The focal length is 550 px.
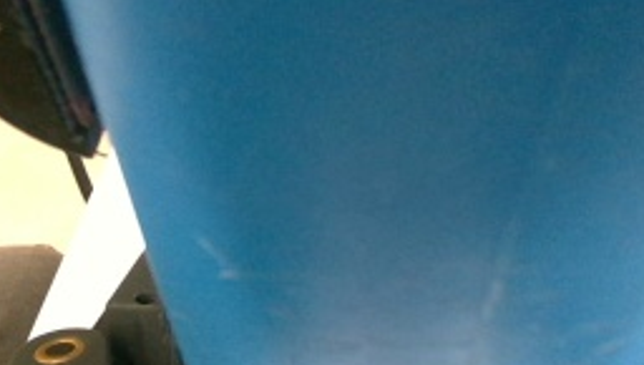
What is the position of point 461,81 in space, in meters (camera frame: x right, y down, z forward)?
(0.009, -0.007, 0.037)

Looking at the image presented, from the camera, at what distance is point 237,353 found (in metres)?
0.057

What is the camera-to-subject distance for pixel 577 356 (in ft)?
0.185

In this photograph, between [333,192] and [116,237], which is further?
[116,237]

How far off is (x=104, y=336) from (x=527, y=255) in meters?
0.055

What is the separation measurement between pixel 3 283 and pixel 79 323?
16.4 cm

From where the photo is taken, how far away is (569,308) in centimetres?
5.1

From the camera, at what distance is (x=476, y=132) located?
0.127ft

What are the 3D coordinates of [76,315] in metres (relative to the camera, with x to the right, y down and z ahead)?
(-0.143, 0.078, 0.309)

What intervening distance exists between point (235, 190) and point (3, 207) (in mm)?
1383

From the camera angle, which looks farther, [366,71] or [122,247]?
[122,247]

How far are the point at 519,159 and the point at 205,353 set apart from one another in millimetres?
40

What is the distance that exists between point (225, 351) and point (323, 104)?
0.107 ft

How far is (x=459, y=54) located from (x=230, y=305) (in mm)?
32

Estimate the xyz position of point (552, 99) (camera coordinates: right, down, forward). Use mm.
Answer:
(15, -5, 37)

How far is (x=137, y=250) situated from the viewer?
34.7 cm

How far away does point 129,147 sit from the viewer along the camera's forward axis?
4.4 centimetres

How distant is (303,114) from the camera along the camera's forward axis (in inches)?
1.52

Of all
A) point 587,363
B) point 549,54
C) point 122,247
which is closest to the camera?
point 549,54

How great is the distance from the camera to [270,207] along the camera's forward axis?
0.044 meters

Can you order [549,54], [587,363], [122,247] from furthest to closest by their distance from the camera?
1. [122,247]
2. [587,363]
3. [549,54]

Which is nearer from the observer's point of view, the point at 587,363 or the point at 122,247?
the point at 587,363

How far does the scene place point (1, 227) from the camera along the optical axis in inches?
46.38
